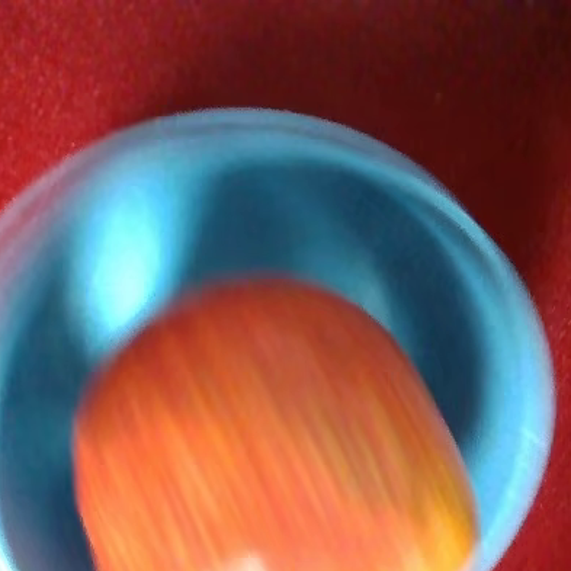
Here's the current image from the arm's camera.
**Question:** Along the gripper's axis, how far is the bowl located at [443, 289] ahead of the jaws?
**Answer:** 7.5 centimetres

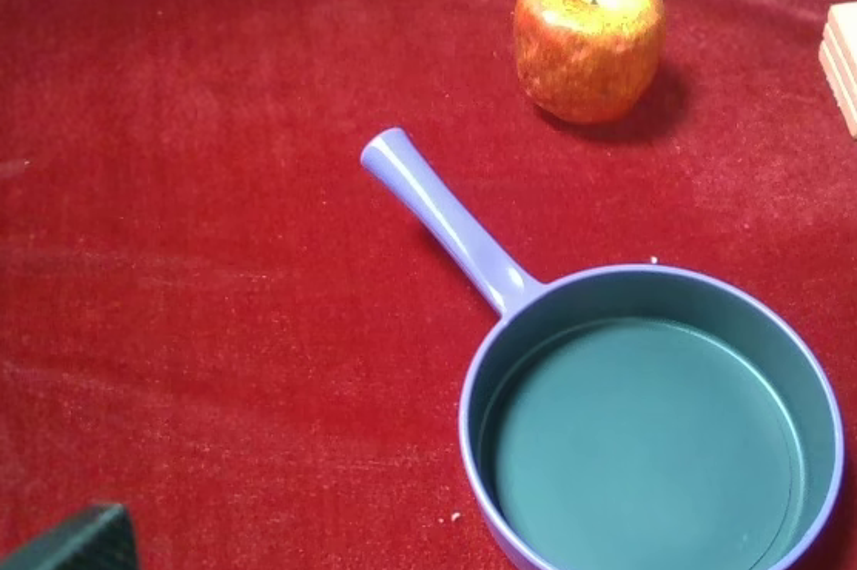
**Question:** Along the gripper's axis, how far is the apple ahead of the jaws?
**Answer:** 35.3 centimetres

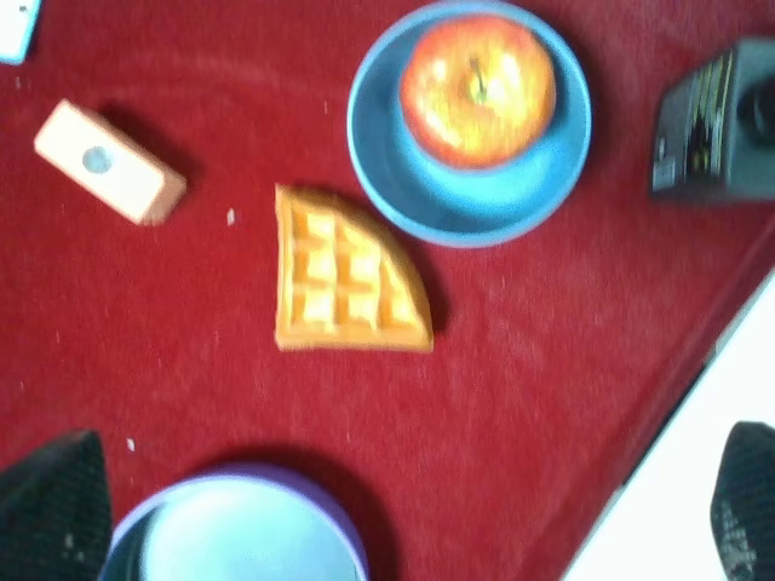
**Question:** Along the gripper's axis, how far is the bowl located at [448, 206] ahead of the jaws?
**Answer:** 28.0 centimetres

